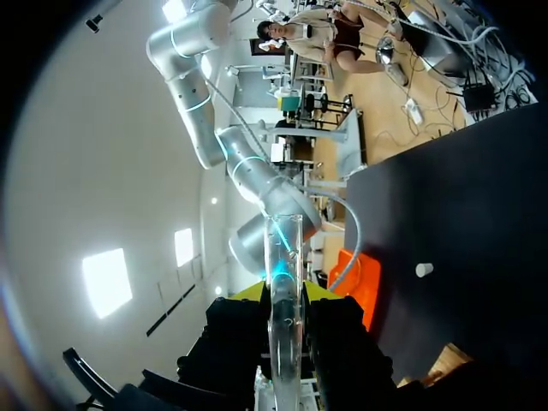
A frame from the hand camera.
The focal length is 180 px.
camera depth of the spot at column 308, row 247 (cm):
375.6
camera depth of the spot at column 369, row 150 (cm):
175.6
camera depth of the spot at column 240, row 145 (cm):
48.3
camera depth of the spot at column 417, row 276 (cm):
24.6
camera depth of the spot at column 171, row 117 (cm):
214.8
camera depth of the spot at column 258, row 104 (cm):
492.2
